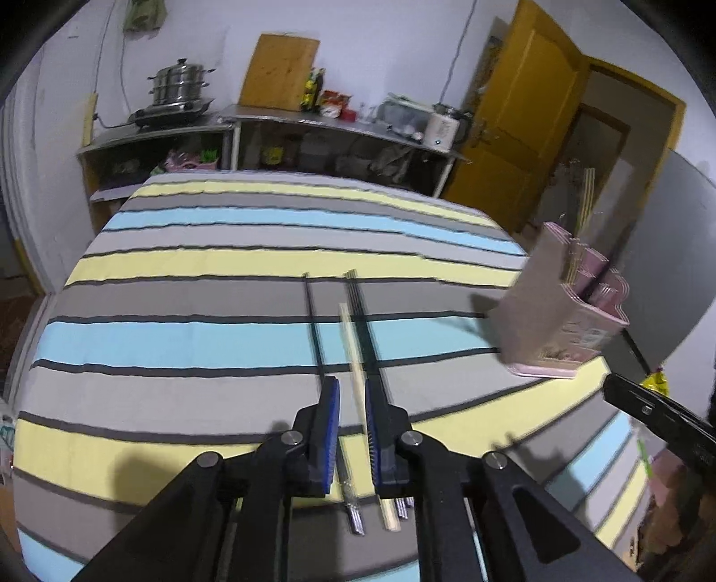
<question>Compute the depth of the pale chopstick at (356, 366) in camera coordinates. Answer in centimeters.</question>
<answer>roughly 21.8 cm</answer>
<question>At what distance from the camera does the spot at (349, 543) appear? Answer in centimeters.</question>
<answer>roughly 12.6 cm</answer>
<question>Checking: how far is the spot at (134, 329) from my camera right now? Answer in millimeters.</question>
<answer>roughly 178 mm</answer>
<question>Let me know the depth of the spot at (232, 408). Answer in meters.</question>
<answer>roughly 0.168 m</answer>
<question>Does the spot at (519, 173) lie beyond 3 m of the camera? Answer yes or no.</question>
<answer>no</answer>
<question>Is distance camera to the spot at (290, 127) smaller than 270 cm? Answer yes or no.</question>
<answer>yes</answer>
